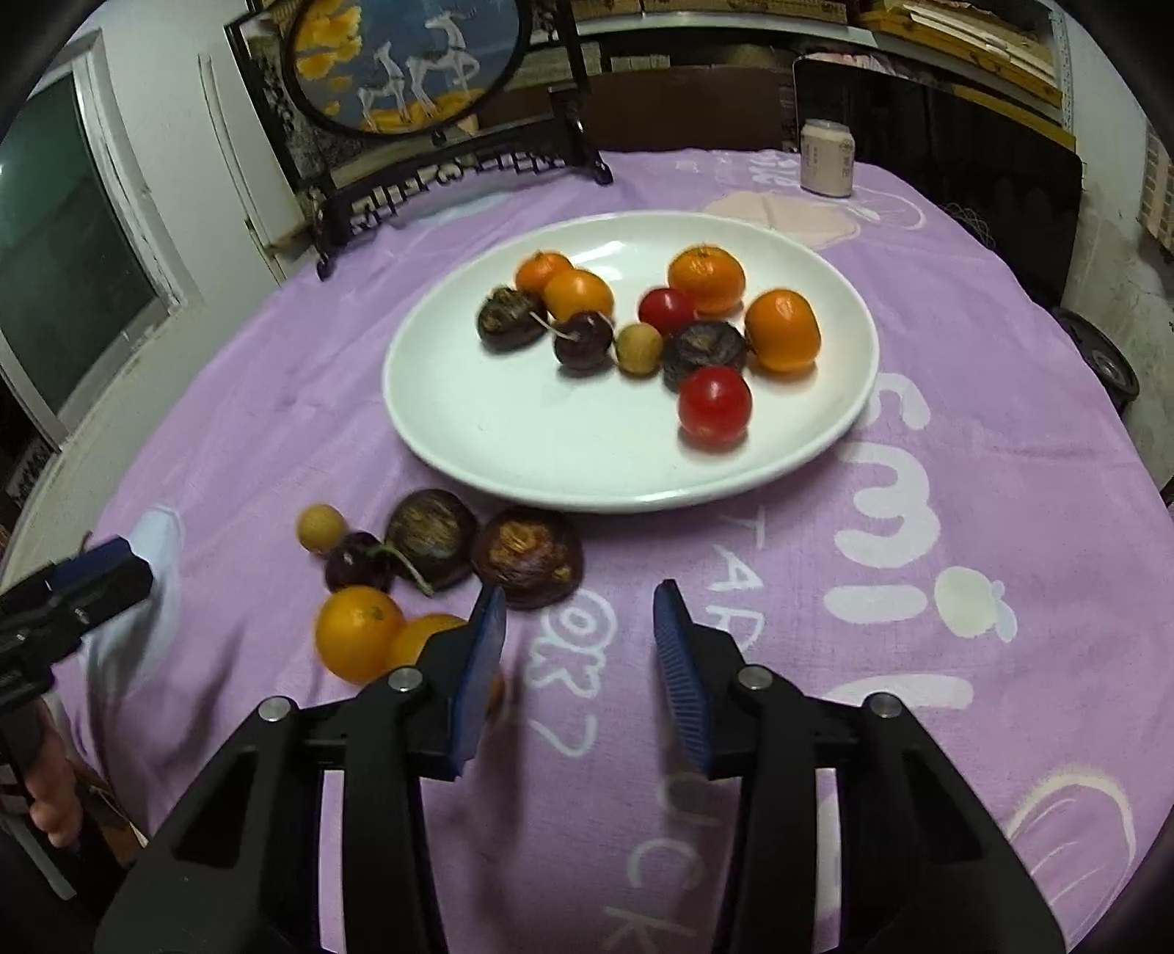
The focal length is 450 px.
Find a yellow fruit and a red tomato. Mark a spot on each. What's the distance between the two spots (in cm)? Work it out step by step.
Yellow fruit: at (320, 525), depth ≈ 17.7 cm
Red tomato: at (715, 402), depth ≈ 16.4 cm
Difference in the image plane ≈ 17.4 cm
Depth difference = 17.7 − 16.4 = 1.3 cm
Straight-line distance = √(difference in the image plane² + depth difference²) = √(17.4² + 1.3²) = 17.4 cm
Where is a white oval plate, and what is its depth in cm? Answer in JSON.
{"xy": [507, 425], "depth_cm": 21.0}
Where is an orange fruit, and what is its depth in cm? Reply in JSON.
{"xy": [706, 273], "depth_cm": 21.7}
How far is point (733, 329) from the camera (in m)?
0.191
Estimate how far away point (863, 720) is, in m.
0.062
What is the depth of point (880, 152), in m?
1.589
